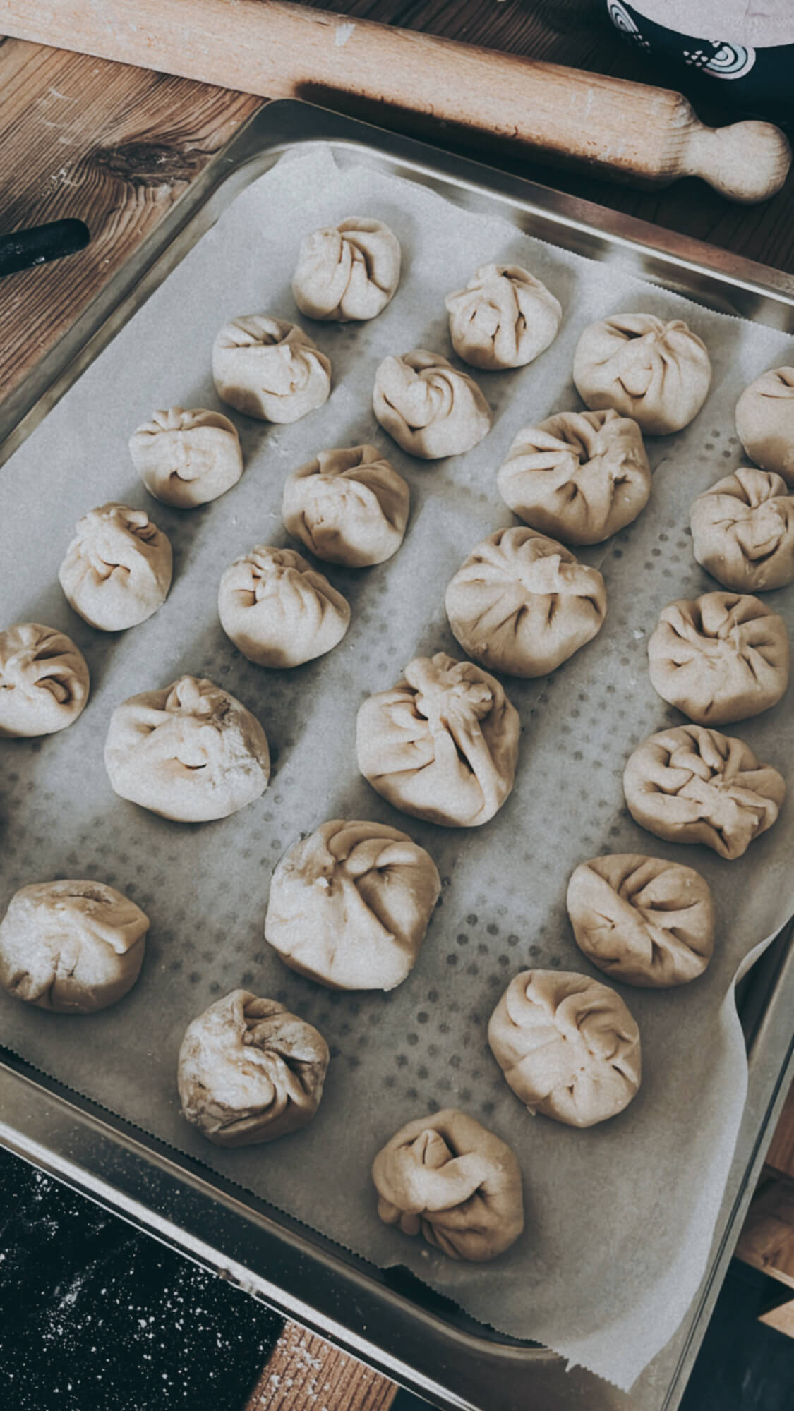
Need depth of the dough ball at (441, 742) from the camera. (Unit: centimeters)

47.2

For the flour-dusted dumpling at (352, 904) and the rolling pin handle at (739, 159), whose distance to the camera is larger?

rolling pin handle

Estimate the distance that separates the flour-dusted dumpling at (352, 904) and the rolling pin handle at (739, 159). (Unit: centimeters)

36.6

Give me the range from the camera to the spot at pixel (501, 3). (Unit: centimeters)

64.8

